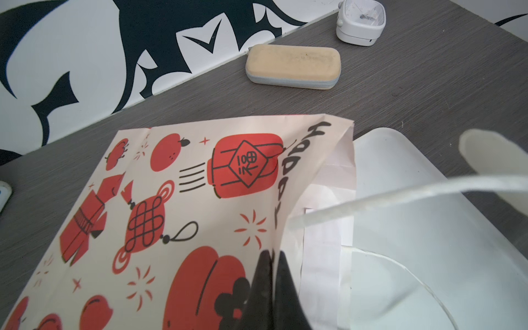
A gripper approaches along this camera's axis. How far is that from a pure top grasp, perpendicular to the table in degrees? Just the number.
24
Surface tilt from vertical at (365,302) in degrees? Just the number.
89
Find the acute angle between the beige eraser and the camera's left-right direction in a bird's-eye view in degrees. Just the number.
13
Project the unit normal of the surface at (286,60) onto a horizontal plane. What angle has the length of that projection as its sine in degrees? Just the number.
12
